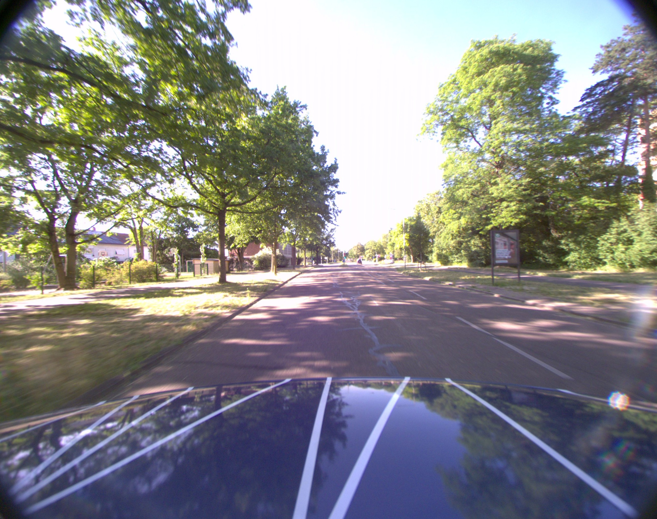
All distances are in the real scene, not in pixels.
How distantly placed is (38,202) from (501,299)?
87.4 ft

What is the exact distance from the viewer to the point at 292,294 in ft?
38.4

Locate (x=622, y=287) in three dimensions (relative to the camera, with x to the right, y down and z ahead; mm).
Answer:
(13406, 1171, 10551)

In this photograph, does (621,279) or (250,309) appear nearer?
(250,309)

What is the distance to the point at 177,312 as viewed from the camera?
7.76 m

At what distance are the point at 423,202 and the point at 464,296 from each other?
56.8m

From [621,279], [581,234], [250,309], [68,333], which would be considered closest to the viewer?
[68,333]

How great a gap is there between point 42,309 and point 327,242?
67.3 metres

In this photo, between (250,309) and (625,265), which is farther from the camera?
(625,265)

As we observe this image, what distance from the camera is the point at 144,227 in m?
40.9

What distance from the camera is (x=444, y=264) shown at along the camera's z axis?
38.0 metres

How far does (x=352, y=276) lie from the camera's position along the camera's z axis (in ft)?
71.6

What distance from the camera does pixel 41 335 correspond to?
17.5ft

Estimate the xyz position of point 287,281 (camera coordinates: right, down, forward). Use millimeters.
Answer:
(-3464, 1611, 18932)

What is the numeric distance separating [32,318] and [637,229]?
33840 millimetres

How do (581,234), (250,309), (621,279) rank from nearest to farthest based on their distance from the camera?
(250,309), (621,279), (581,234)

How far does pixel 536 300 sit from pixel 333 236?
65078 millimetres

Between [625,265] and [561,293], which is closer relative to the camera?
[561,293]

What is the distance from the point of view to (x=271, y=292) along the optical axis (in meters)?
12.5

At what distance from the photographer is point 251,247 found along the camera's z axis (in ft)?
186

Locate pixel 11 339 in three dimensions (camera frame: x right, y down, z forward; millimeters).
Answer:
(-6988, 1695, 5060)

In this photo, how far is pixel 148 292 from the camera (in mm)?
13476

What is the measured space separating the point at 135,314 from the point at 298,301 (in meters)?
5.47
